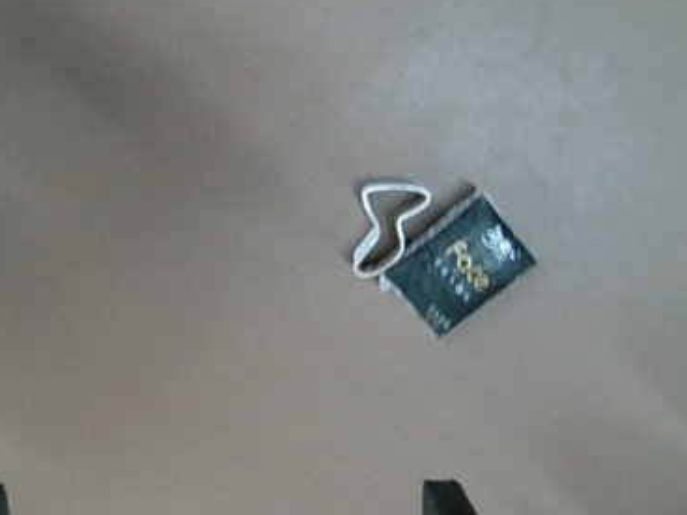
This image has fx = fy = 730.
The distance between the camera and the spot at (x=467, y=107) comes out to 42.3 cm.
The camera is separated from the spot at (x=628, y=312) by 45.7 cm.
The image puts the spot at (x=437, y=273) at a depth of 42.3 cm.
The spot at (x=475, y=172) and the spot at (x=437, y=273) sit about 6.4 cm from each other.
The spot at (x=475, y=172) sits 43.3 cm from the camera.
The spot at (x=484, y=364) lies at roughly 46.5 cm from the camera.
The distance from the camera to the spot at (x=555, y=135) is 42.9 cm.
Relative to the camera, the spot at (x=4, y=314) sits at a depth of 45.0 cm.
